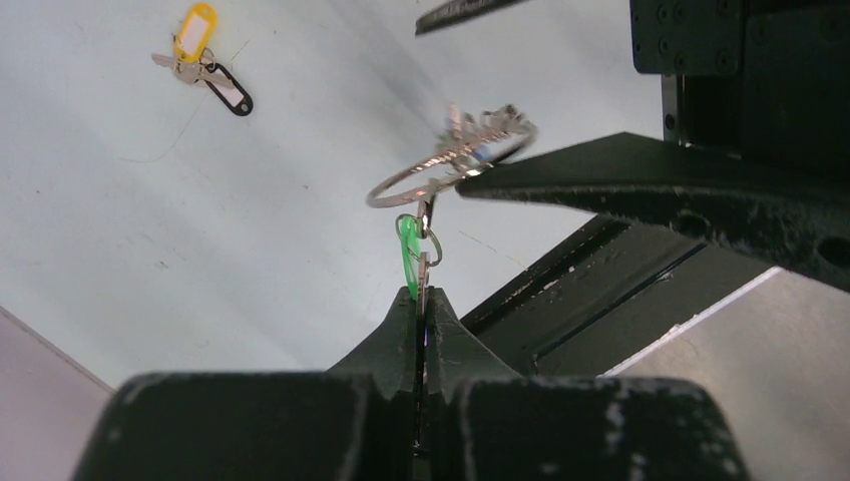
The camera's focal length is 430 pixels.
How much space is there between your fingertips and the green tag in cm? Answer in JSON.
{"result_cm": 4}
